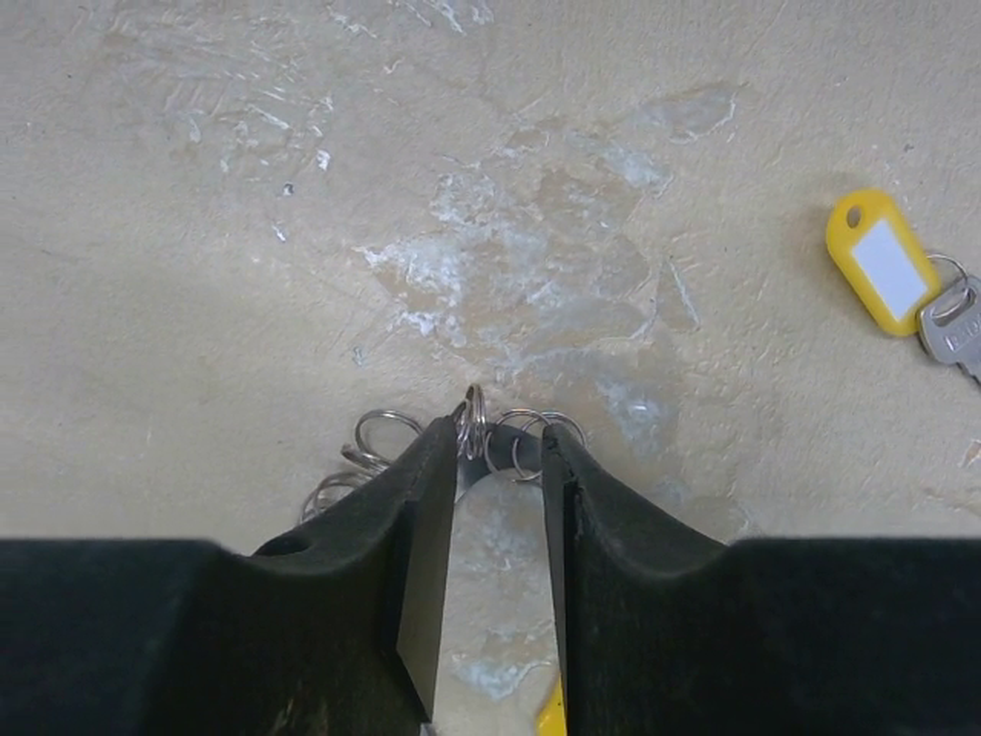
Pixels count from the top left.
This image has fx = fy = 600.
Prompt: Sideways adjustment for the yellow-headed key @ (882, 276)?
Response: right: 109 mm

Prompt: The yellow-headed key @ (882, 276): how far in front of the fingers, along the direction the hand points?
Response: ~45 mm

